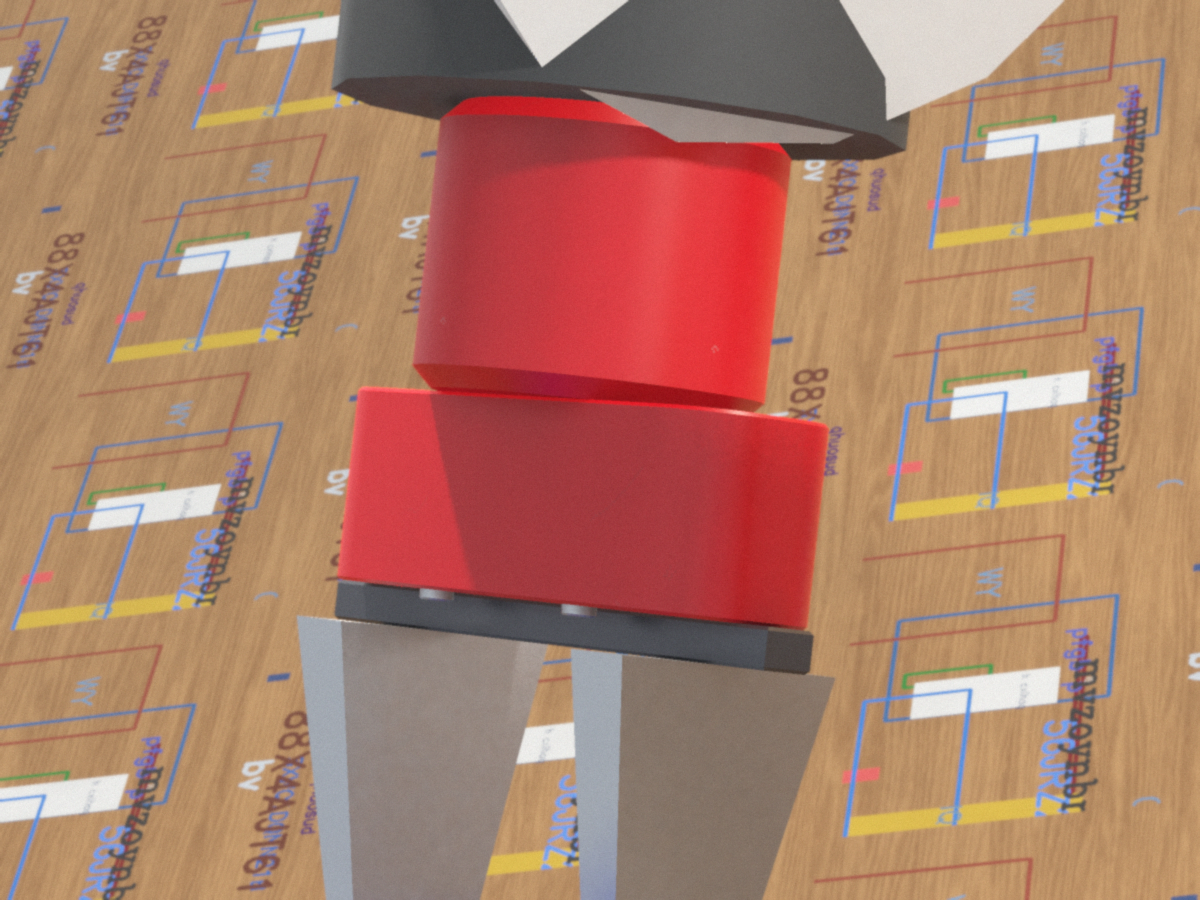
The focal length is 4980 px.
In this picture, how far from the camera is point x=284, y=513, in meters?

around 3.04m

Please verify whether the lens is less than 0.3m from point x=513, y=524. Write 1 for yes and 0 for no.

0

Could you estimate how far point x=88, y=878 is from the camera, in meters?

around 2.80m

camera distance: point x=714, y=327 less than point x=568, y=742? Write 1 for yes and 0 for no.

1

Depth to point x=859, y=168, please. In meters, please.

around 3.18m

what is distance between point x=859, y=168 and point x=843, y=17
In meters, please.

around 2.50m

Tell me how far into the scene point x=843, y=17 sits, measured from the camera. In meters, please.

around 0.69m

